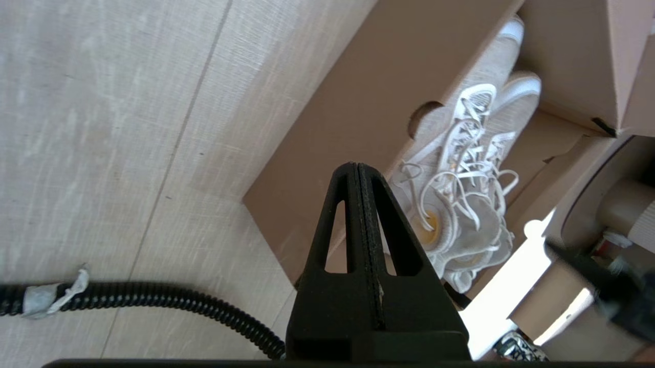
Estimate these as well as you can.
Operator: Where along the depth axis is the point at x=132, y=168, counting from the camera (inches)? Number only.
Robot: 10
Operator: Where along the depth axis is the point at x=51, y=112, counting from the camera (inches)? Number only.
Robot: 8
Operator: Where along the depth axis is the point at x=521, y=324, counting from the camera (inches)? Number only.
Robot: 42
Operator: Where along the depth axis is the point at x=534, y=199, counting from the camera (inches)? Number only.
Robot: 17
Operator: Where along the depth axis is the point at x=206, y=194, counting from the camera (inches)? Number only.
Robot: 11
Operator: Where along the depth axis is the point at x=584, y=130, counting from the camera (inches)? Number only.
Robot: 16
